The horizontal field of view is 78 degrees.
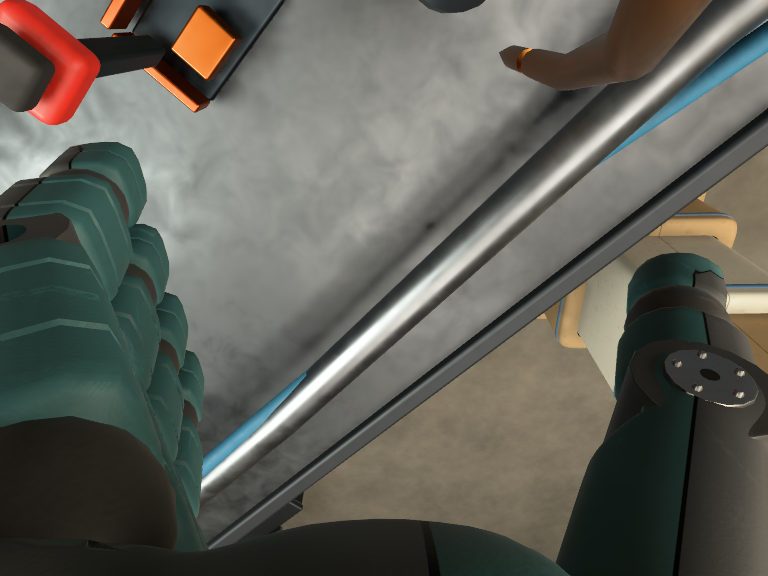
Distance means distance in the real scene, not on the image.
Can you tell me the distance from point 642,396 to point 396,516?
2.353 meters

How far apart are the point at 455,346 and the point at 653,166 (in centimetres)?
37.8

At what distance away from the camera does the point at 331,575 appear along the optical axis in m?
0.030

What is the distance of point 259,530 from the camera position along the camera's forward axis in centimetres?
195.3

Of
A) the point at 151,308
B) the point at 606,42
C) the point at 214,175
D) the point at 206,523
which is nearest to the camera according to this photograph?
the point at 151,308

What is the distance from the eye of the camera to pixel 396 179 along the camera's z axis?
0.637 meters

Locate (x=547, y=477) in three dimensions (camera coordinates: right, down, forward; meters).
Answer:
(0.711, 0.824, 2.065)

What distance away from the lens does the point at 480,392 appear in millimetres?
1835

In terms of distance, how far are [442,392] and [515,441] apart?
410mm

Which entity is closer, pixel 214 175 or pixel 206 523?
pixel 214 175

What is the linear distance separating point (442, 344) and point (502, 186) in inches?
12.34

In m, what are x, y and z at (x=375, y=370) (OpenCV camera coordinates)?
(-0.014, 0.139, 0.798)

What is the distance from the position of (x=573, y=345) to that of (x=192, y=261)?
87.4cm

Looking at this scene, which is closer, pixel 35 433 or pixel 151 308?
pixel 35 433

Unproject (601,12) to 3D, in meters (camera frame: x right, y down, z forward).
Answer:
(0.246, -0.312, 0.538)

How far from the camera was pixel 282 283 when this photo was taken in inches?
28.30

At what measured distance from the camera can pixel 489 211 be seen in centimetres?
53.5

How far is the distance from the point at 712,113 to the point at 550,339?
1.203 metres

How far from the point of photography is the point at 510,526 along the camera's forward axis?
2236mm

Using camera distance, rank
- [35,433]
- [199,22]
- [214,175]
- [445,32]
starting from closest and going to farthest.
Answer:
[35,433] → [199,22] → [445,32] → [214,175]

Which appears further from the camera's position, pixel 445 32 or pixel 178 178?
pixel 178 178

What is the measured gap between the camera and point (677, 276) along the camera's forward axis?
0.150 m

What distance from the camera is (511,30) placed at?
549mm
